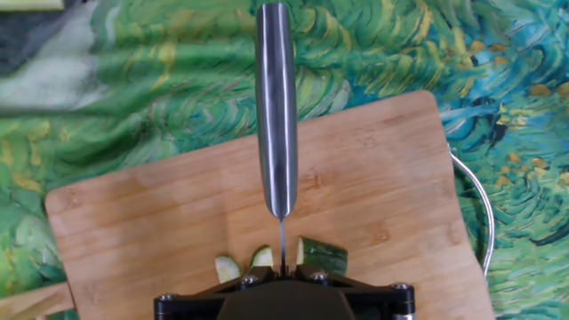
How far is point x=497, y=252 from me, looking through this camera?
That's 37.0cm.
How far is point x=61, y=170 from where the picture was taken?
The camera is 33.6cm from point x=61, y=170.
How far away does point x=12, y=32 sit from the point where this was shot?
33.3cm, roughly.
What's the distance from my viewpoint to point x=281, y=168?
15.7cm from the camera.
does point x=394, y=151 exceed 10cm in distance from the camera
Yes
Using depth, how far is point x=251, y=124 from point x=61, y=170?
Close to 16.2cm.
